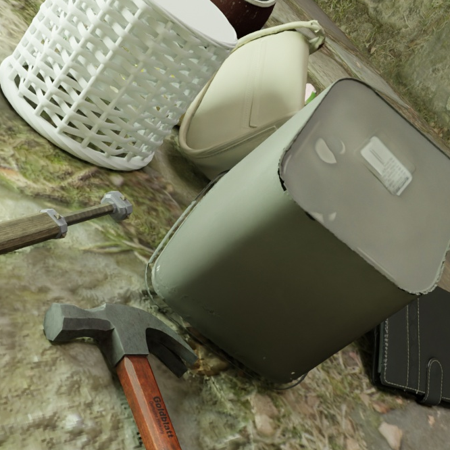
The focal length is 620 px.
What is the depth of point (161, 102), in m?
0.837
